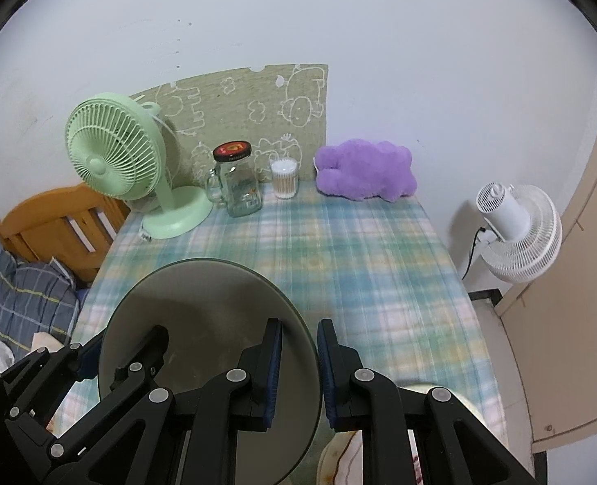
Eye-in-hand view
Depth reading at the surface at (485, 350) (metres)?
approx. 0.276 metres
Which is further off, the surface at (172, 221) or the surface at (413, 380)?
the surface at (172, 221)
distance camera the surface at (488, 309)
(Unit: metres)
approx. 1.060 metres
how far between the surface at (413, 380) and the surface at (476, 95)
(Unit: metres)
approx. 0.623 metres
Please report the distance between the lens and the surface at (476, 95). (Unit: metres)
approx. 0.416 metres
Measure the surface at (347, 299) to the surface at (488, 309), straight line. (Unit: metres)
approx. 1.226 metres
